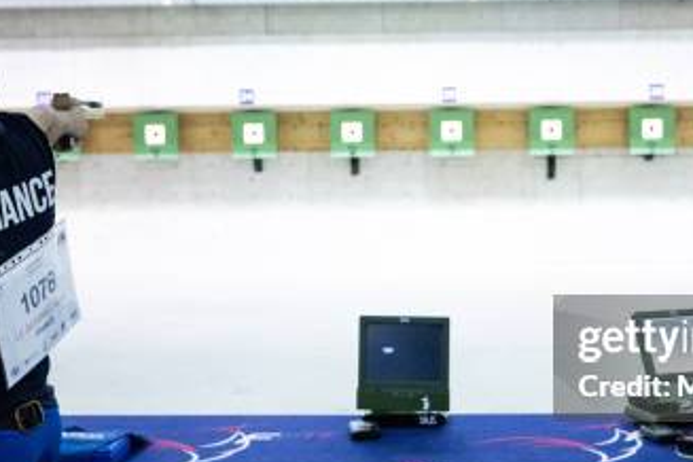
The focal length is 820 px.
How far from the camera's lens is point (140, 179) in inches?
302

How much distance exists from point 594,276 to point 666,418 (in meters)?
4.68

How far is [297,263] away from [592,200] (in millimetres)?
2710

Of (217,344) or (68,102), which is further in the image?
(217,344)

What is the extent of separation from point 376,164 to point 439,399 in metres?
4.89

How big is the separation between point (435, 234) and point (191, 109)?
2376 millimetres

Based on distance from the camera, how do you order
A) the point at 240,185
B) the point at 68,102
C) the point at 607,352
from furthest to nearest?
the point at 240,185, the point at 607,352, the point at 68,102

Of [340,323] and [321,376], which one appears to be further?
[340,323]

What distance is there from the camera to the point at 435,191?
7341 millimetres

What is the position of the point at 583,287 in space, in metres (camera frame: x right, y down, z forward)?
(2.00, 0.47, 6.75)

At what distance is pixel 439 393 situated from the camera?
261 cm

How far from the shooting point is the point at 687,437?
2278 mm

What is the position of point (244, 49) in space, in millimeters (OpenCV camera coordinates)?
(-834, -1513, 6961)

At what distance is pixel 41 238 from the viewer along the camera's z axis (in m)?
1.90

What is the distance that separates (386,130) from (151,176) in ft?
7.12

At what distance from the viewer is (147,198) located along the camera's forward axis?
767 cm

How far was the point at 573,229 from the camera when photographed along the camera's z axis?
23.6ft

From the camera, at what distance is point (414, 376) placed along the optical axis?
8.66 ft

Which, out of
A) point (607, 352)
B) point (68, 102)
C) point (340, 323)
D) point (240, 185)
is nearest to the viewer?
point (68, 102)

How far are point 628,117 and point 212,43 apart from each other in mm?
3616

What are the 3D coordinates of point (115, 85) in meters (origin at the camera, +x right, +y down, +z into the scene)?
(-1.92, -1.22, 7.15)

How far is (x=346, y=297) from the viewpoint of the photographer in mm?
6976

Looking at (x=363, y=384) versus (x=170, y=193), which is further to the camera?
(x=170, y=193)
